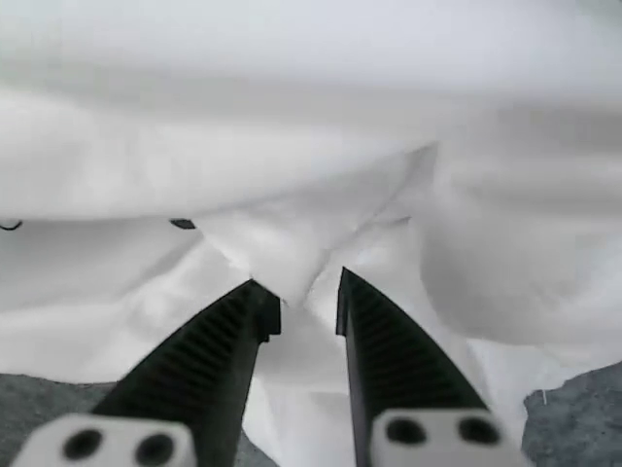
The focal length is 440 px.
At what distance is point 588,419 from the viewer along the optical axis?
0.179 meters

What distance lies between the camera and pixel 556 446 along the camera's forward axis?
187mm

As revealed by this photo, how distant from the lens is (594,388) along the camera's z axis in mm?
171

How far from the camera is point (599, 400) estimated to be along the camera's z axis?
17.4 centimetres

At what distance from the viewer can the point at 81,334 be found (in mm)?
164

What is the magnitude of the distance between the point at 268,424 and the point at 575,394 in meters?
0.121

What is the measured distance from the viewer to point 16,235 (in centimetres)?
15.4

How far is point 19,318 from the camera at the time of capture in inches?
6.41

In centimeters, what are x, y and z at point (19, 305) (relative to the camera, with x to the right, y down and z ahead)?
(-10.4, 2.8, 16.1)

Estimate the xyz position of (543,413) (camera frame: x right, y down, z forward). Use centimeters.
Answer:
(9.6, 7.5, 17.8)

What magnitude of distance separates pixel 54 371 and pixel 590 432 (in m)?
0.216

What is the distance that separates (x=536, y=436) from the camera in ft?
0.606

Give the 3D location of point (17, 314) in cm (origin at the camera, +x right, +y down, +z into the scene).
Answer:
(-10.5, 3.2, 16.2)

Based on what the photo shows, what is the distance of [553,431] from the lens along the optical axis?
0.600 ft

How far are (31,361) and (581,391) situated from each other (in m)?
0.212
